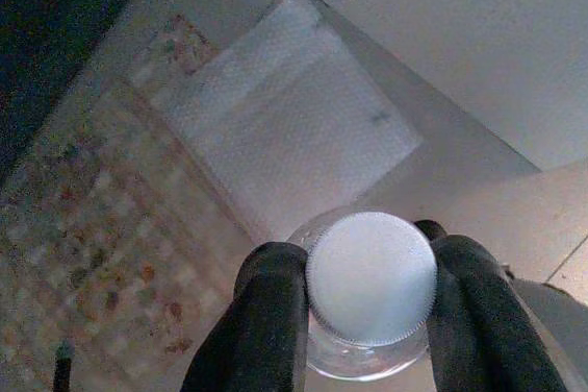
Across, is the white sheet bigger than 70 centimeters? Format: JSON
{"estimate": false}
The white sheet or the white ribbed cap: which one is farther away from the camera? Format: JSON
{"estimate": "white sheet"}
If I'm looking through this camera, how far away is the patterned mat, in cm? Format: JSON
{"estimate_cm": 68.8}
